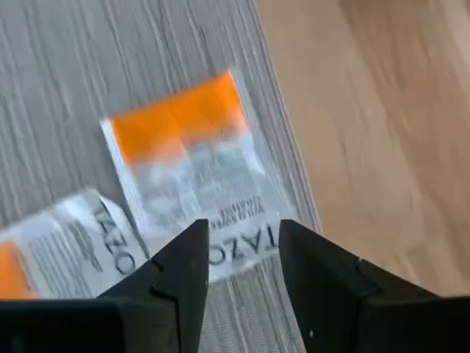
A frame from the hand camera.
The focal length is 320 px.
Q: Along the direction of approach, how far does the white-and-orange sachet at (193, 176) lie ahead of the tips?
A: 3.7 cm in the pointing direction.
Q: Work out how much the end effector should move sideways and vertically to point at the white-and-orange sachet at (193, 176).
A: 2.2 cm to the left and 0.6 cm up in the gripper's own frame.
